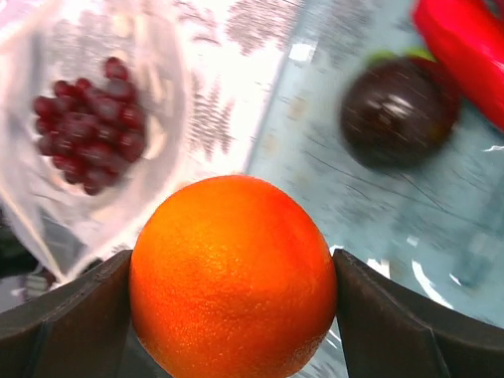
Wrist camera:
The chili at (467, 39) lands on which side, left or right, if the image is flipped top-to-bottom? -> Right.
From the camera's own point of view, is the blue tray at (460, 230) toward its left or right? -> Right.
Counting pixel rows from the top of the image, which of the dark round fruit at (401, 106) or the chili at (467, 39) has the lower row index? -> The chili.
